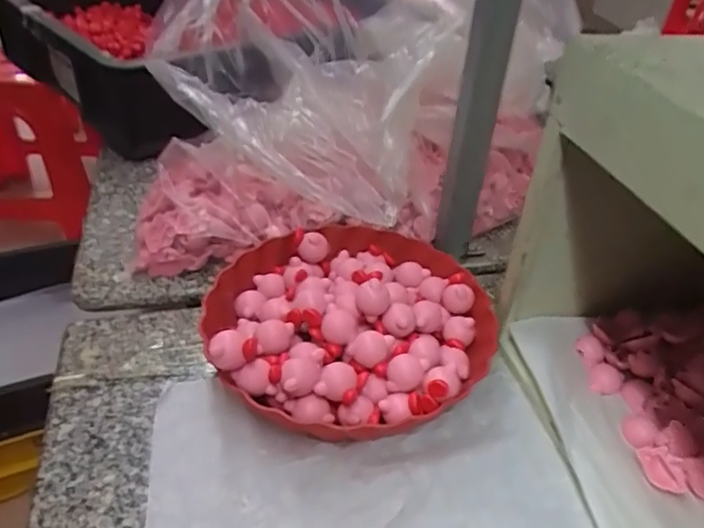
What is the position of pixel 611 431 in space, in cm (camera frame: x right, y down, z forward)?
(20.9, 13.5, 44.7)

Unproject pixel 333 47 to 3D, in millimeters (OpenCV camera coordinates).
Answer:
(-22, -294, 796)

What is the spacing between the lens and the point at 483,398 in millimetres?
491

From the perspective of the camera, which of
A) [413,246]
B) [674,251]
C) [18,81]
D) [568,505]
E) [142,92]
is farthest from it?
[18,81]

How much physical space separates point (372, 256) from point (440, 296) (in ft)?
0.26

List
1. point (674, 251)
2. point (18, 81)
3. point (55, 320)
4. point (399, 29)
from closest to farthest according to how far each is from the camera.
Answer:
point (674, 251), point (399, 29), point (55, 320), point (18, 81)

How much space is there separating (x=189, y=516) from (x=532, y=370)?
0.940 ft

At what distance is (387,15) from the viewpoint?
0.79m

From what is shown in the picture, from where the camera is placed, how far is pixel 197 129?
0.67 metres

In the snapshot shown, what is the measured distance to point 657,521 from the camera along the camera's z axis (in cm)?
39.1

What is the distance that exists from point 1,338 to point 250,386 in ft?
3.95

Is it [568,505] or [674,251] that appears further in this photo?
[674,251]

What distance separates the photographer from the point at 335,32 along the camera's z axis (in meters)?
0.78

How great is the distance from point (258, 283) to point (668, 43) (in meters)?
0.39

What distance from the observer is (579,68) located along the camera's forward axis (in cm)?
36.9

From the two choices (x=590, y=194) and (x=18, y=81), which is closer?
(x=590, y=194)

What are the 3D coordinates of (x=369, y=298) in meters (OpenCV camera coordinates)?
(0.016, 0.029, 0.488)

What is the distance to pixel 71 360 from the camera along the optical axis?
1.685 feet

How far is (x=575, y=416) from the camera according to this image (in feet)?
1.50

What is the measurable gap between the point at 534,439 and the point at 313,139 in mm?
329

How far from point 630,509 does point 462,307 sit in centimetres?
21.5

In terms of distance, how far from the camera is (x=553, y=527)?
0.40 metres

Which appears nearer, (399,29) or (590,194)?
(590,194)
